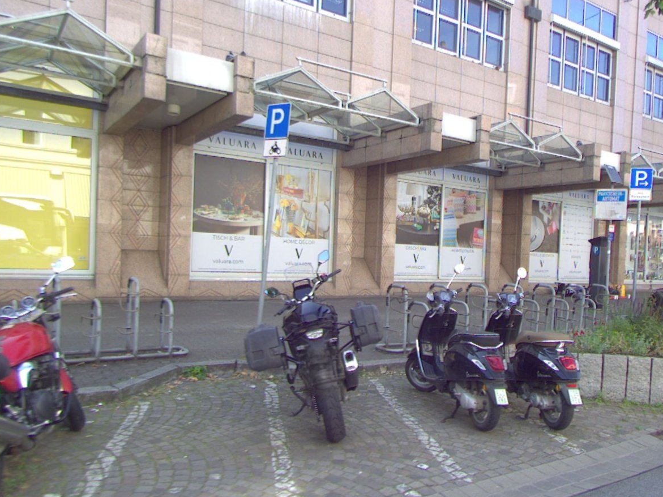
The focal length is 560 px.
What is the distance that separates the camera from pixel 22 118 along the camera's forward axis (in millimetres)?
10422

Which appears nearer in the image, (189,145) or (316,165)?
(189,145)

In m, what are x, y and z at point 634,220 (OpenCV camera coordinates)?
(12.30, -1.09, 22.07)

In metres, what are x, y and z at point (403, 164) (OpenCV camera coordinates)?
(1.79, -1.98, 13.69)

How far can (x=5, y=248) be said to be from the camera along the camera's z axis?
35.6 feet

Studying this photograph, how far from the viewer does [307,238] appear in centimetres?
1352

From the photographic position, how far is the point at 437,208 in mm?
15720

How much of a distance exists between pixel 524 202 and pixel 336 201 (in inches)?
277

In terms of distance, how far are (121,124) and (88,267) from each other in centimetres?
289

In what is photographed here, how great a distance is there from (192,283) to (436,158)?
6.00 metres

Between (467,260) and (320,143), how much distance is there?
582cm

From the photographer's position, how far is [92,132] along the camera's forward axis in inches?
433

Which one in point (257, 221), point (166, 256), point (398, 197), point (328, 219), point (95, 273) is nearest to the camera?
point (95, 273)

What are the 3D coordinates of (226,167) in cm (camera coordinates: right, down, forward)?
(-231, -171, 1247)

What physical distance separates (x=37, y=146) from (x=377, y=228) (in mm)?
7763

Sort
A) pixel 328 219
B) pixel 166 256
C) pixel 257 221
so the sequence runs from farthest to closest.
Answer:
pixel 328 219 → pixel 257 221 → pixel 166 256

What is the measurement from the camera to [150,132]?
12.1m

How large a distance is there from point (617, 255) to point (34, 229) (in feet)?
61.3

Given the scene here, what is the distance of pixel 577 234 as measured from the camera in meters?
19.1

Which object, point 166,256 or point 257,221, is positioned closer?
point 166,256

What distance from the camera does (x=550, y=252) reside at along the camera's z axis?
18450 millimetres

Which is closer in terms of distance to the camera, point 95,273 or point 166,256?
point 95,273

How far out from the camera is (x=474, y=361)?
16.1 feet
